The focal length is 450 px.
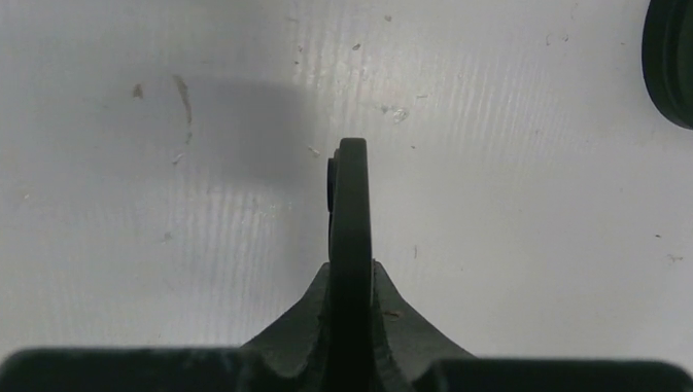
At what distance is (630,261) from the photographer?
263mm

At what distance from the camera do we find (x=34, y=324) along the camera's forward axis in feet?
0.621

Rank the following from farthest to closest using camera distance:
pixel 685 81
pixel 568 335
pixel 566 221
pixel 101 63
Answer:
pixel 568 335
pixel 566 221
pixel 685 81
pixel 101 63

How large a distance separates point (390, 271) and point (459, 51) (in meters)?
0.108

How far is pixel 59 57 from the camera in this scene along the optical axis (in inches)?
6.24

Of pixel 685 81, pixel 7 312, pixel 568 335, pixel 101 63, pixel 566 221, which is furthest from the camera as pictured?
pixel 568 335

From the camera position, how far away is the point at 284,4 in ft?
0.558

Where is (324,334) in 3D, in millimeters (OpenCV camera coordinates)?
(-5, 28, 88)

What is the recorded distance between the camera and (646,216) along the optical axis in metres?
0.253

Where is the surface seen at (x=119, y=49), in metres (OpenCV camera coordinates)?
(-0.083, -0.053, 0.162)

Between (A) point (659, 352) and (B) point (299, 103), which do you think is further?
(A) point (659, 352)

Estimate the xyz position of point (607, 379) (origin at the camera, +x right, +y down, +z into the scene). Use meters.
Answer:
(0.019, 0.013, 0.032)

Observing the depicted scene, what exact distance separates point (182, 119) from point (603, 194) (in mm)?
217

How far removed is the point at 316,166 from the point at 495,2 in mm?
103

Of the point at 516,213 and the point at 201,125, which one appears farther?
the point at 516,213

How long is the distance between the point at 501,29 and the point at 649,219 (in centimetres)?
15.2

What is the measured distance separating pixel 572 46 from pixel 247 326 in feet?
0.665

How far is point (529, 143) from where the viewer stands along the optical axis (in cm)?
21.7

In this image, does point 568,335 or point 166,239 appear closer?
point 166,239

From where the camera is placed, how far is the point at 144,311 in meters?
0.199

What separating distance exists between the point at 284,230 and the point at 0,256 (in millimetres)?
113

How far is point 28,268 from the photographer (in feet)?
0.593

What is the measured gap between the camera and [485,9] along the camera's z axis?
0.189m
